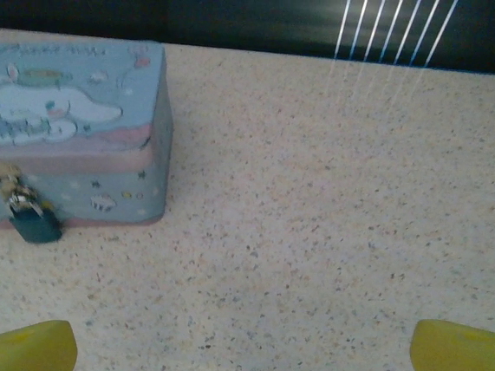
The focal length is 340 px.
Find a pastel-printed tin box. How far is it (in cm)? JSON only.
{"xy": [76, 114], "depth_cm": 21.0}
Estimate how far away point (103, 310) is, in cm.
21.2
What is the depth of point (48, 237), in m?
0.236
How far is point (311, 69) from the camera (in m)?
0.388
